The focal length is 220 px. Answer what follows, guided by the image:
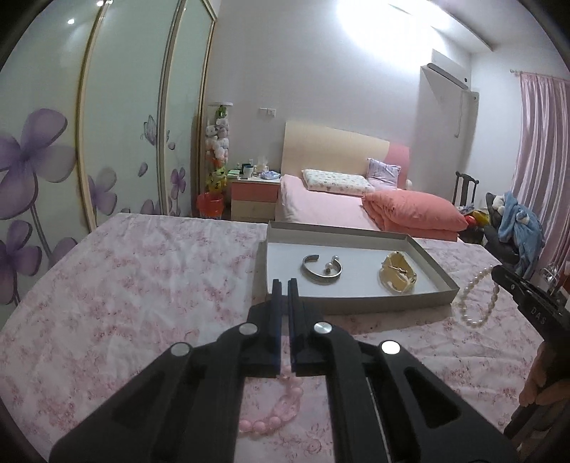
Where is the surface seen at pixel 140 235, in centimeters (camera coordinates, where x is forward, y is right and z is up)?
(38.2, -29.8, -0.7)

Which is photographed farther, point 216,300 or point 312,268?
point 312,268

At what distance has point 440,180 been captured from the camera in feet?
7.951

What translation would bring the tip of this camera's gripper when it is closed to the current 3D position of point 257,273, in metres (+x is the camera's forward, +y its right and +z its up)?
(0.206, -0.042, -0.029)

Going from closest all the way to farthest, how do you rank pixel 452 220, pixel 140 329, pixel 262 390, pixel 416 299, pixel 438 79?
pixel 262 390, pixel 140 329, pixel 416 299, pixel 452 220, pixel 438 79

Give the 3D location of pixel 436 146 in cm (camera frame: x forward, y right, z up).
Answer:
(222.6, 201.0, 113.3)

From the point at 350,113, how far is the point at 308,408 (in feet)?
8.133

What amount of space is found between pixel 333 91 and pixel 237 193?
1.494 m

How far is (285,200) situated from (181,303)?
1.465m

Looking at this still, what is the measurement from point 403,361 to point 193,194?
2.331 meters

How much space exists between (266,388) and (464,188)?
298.3 cm

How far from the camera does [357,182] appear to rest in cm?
200.5

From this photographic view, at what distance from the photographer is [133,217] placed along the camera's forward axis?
1.479ft

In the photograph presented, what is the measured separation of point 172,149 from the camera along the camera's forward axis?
1.457m

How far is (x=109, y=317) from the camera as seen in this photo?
19.7cm

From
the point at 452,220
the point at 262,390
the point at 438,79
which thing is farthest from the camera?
the point at 438,79

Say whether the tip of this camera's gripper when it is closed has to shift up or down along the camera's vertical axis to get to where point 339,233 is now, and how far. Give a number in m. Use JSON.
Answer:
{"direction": "up", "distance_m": 0.032}

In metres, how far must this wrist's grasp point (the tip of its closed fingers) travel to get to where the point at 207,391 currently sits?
0.088

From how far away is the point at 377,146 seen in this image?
2.145m

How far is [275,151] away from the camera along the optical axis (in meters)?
2.185

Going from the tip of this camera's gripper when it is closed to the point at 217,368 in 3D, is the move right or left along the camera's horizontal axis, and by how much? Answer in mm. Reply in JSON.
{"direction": "left", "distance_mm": 20}

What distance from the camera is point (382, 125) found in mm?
2108

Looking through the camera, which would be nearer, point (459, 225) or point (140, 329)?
point (140, 329)

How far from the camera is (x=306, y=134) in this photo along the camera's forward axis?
2.071 meters

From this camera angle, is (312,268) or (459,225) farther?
(459,225)

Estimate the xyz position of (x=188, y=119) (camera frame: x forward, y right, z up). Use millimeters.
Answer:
(1654, -869, 1021)

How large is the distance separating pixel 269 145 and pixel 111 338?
2.234 m
